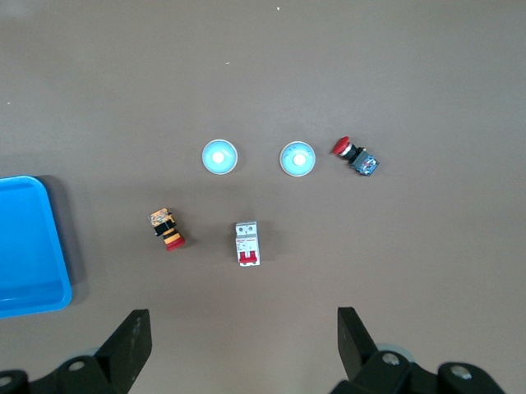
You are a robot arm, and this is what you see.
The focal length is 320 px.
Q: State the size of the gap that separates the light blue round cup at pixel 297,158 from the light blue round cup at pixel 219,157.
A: 77 millimeters
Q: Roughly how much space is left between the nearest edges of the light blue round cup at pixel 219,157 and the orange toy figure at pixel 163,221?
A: 105 millimeters
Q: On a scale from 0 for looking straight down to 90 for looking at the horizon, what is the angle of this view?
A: 9°
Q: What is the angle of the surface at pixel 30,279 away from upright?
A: 89°
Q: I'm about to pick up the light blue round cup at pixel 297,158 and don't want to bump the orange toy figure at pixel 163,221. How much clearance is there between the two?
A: 219 millimeters
